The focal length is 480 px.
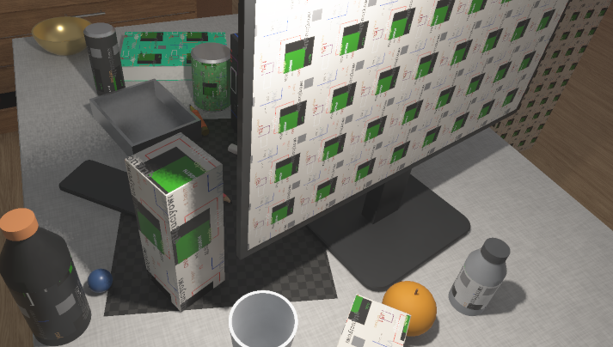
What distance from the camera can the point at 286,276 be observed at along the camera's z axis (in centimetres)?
64.0

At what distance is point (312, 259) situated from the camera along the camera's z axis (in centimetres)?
66.5

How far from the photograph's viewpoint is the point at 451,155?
0.876 metres

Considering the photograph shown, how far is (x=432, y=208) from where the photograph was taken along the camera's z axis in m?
0.752

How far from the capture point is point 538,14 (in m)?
0.627

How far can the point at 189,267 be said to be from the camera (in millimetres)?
543

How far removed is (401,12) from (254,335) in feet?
1.213

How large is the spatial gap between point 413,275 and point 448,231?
99 mm

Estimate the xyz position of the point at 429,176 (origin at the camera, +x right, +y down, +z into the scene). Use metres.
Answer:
(0.211, 0.005, 0.825)

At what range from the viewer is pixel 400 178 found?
2.224ft

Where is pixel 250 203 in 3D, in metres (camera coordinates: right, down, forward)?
(-0.055, 0.029, 0.464)

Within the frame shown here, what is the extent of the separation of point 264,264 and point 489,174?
44.3cm

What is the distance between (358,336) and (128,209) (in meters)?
0.380

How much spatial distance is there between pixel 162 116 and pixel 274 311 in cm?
49.9

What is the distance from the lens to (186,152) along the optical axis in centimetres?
49.5

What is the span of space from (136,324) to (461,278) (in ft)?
1.327

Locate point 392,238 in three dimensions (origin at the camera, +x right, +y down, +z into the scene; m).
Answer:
(0.125, 0.095, 0.697)

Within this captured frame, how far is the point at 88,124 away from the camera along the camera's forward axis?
83.4 cm
